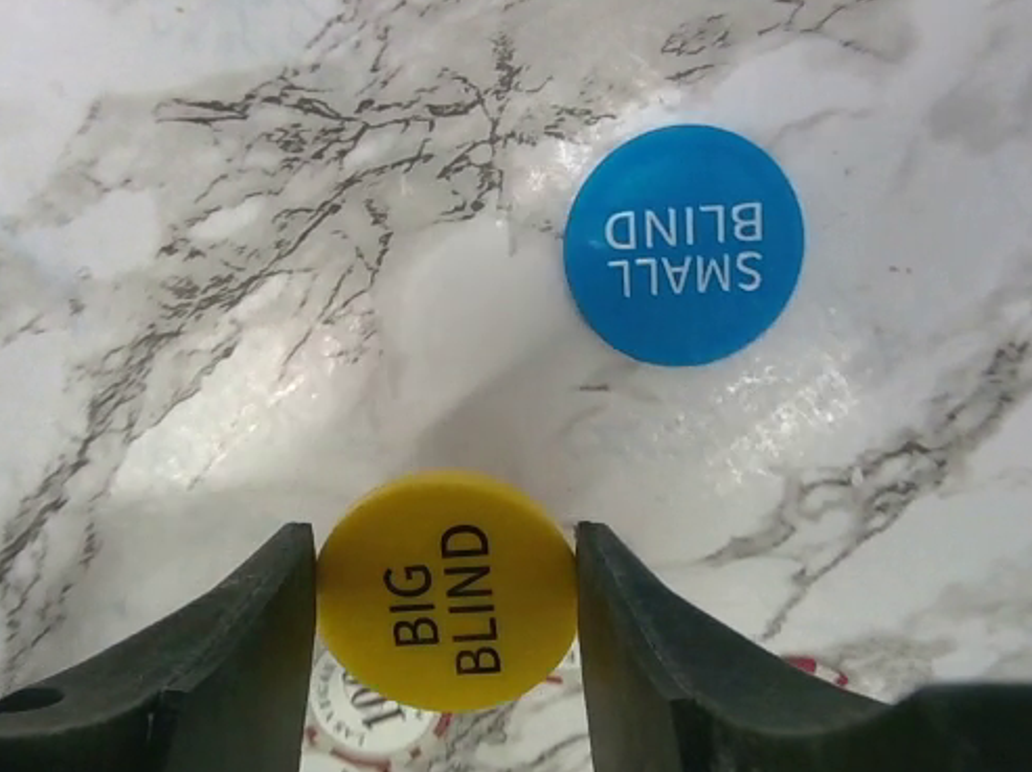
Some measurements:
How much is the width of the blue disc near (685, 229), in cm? Looks like 4.9 cm.
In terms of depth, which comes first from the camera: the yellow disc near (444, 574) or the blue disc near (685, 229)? The yellow disc is nearer the lens.
